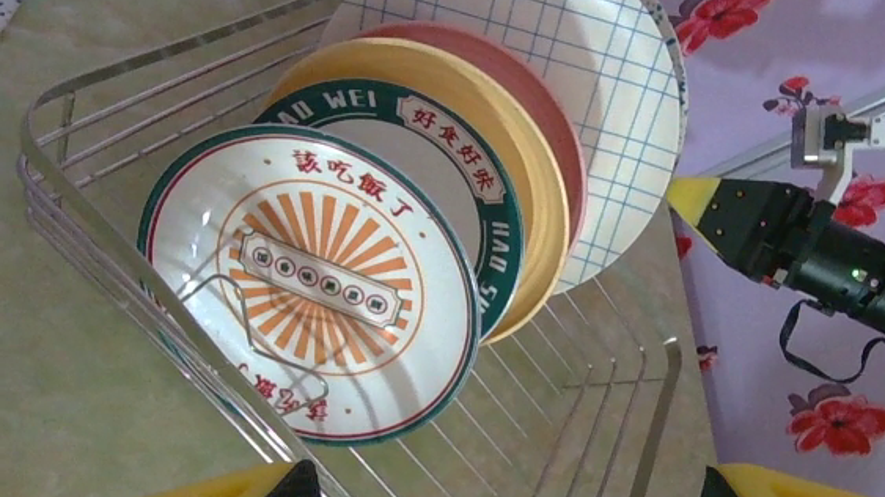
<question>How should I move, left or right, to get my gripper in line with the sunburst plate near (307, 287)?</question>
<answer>Left</answer>
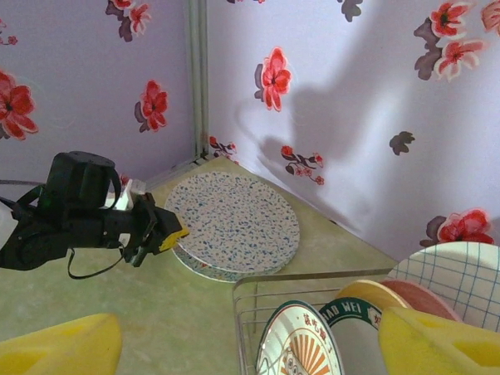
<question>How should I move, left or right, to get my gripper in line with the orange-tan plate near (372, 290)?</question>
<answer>Right</answer>
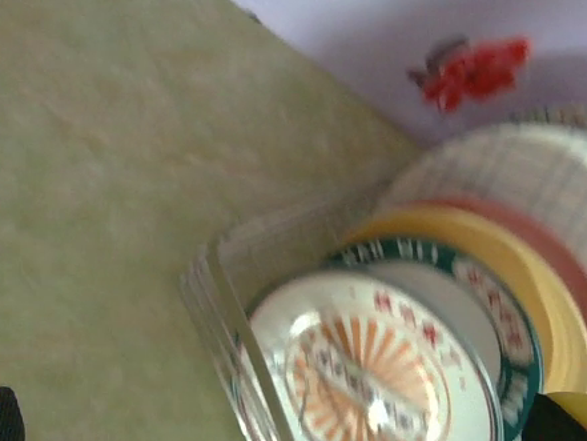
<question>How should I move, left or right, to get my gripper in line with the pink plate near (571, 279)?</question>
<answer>Right</answer>
